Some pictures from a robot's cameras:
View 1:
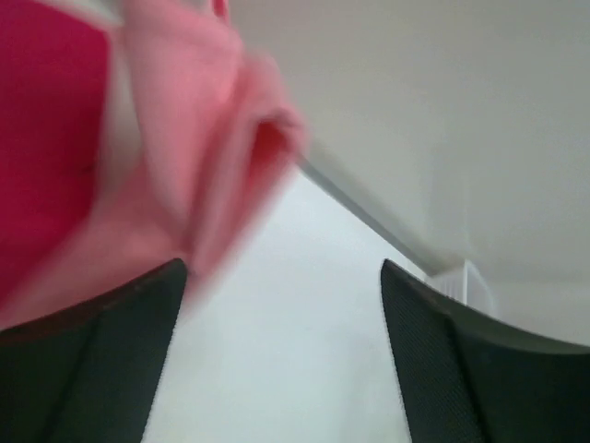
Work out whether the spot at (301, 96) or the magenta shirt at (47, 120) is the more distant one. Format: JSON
{"answer": "spot at (301, 96)"}
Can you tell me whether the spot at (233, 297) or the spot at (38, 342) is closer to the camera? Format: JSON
{"answer": "spot at (38, 342)"}
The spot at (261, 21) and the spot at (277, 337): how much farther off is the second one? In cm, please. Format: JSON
{"answer_cm": 9.9}
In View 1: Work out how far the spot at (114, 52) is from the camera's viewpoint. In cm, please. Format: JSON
{"answer_cm": 29.4}
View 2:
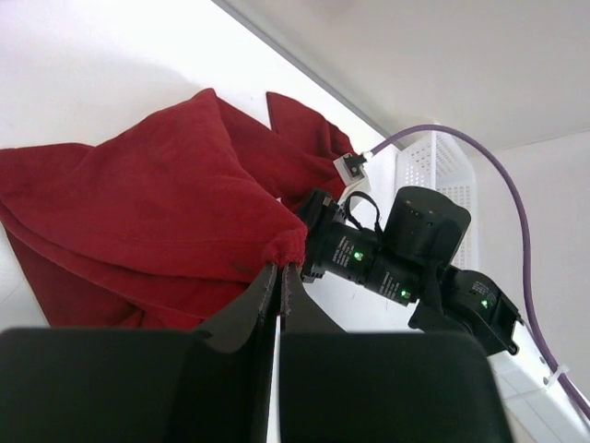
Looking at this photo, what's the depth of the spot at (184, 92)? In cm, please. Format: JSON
{"answer_cm": 42.8}
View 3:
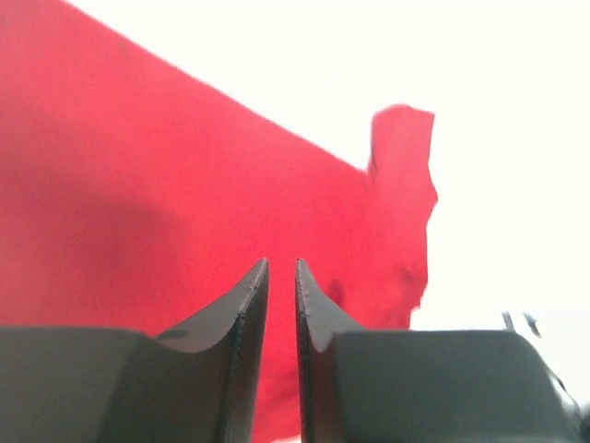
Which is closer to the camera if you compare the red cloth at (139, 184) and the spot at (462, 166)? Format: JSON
{"answer": "red cloth at (139, 184)"}
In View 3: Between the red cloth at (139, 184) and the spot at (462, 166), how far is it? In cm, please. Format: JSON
{"answer_cm": 56.6}
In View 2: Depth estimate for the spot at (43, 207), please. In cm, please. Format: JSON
{"answer_cm": 28.6}
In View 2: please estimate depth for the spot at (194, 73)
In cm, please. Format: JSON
{"answer_cm": 44.1}
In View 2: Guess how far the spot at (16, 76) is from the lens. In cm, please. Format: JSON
{"answer_cm": 30.5}
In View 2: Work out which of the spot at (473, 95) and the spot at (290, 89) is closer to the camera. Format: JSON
{"answer": "spot at (290, 89)"}
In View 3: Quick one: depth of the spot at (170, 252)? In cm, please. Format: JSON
{"answer_cm": 29.2}
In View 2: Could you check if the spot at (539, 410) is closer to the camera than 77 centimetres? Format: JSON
{"answer": true}
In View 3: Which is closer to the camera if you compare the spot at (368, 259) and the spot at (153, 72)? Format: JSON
{"answer": "spot at (153, 72)"}
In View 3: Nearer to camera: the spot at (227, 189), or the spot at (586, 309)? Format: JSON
{"answer": "spot at (227, 189)"}
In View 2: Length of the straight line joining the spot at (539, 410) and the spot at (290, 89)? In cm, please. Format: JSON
{"answer_cm": 51.4}
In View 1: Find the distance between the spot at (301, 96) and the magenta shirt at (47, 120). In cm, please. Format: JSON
{"answer_cm": 27.2}
